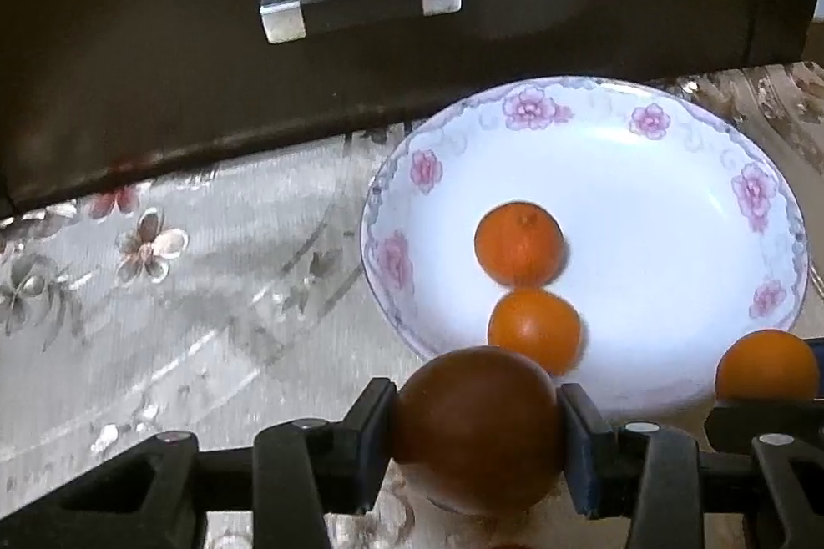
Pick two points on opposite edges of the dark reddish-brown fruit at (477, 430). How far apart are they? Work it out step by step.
Actual span ≈ 3.6 cm
Edge pixels: (477, 347), (477, 514)
Span in the image = 514 − 347 = 167 px
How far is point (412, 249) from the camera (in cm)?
25.5
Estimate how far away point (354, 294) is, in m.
0.26
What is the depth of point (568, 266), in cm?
25.8
